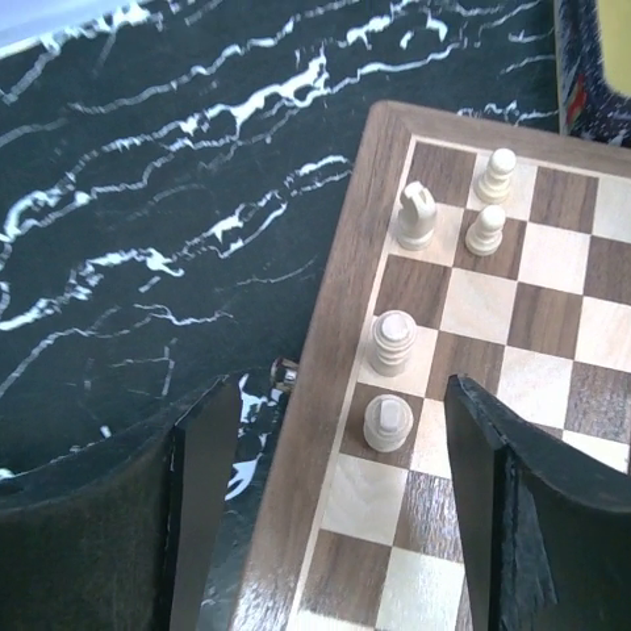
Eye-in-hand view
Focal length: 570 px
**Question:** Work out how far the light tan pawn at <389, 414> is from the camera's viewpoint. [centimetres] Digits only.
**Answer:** 21.7

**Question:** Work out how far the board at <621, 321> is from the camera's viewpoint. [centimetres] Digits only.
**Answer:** 25.2

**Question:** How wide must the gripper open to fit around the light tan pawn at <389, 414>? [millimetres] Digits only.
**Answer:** 18

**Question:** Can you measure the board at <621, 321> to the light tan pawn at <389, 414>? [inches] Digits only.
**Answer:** 4.5

